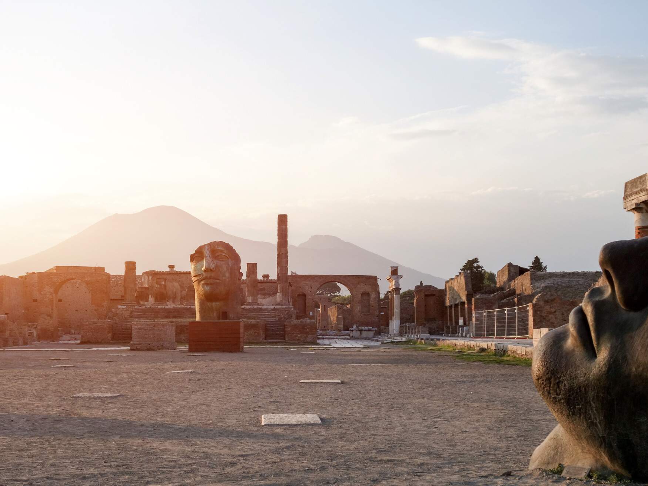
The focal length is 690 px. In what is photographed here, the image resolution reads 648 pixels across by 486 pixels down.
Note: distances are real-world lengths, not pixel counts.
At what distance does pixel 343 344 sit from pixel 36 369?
52.1 feet

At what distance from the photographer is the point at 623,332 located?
2.67 meters

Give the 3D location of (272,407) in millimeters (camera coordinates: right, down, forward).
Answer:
(-444, 1410, 5911)

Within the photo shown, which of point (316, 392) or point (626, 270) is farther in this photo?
point (316, 392)

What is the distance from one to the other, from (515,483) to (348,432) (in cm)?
173

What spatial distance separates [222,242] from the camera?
21820mm

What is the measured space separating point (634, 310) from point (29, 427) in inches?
156

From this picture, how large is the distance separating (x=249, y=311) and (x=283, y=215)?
63.5 ft

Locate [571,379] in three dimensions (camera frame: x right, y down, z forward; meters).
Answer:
(1.01, 0.55, 2.80)

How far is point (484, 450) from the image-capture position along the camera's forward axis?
12.7 feet

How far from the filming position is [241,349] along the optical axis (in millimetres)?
17520

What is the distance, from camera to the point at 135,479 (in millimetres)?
3070

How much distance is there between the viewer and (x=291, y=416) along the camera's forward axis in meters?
5.18

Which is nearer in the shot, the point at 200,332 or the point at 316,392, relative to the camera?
the point at 316,392

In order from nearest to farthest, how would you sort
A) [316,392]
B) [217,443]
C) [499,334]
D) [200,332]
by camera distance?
[217,443]
[316,392]
[200,332]
[499,334]

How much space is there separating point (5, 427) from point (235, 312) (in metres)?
16.0

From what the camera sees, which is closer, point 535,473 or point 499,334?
point 535,473

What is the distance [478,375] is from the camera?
9.78 meters

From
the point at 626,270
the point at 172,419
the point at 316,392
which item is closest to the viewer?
the point at 626,270

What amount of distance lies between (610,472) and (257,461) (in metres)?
1.68

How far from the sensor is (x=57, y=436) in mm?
4344

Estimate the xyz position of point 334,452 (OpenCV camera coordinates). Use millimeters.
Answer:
(55, 1149, 3793)

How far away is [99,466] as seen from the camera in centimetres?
338
